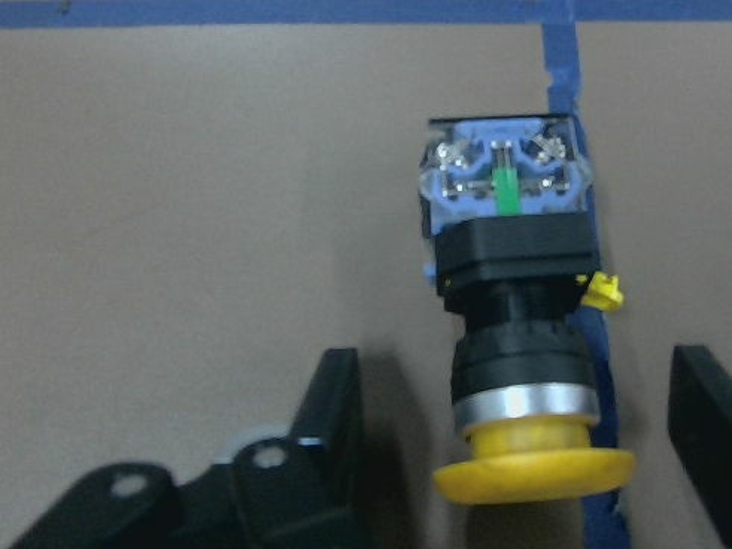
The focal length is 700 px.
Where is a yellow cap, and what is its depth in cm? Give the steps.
Position in the image: (534, 457)
Opposite edges: (529, 418), (537, 500)
Size in pixels = √((537 - 529)² + (500 - 418)²) = 82 px
Actual size ≈ 1.4 cm
Distance = focal length × actual size / size in pixels = 700 × 1.4 / 82 = 12.0 cm
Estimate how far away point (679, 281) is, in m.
0.171
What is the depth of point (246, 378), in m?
0.159
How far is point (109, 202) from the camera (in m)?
0.174
